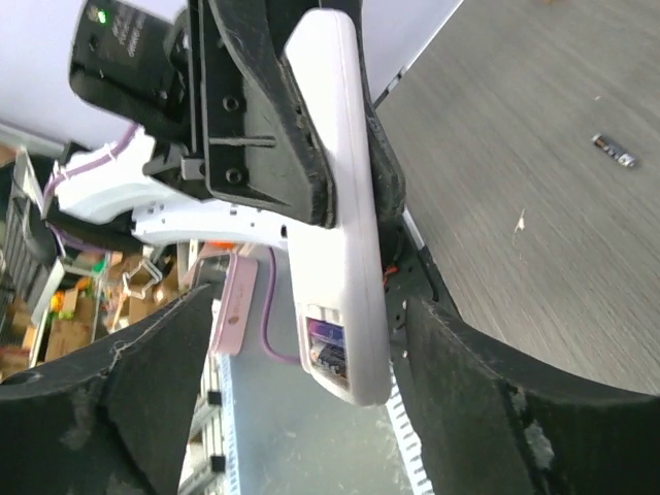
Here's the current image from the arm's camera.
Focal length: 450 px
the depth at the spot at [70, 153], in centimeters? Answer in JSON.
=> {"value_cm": 47.3}
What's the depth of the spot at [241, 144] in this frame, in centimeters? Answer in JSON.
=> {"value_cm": 17.9}
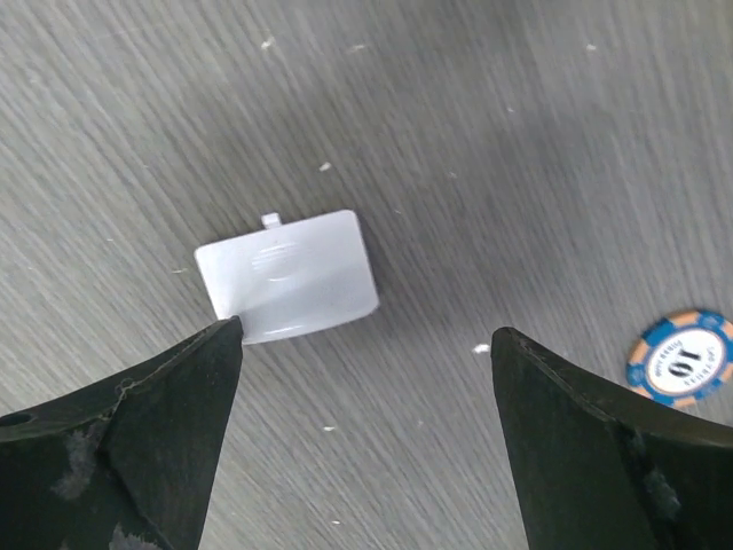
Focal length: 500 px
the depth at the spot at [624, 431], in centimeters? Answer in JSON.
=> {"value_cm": 7.1}
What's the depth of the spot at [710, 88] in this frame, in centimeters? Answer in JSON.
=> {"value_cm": 13.7}
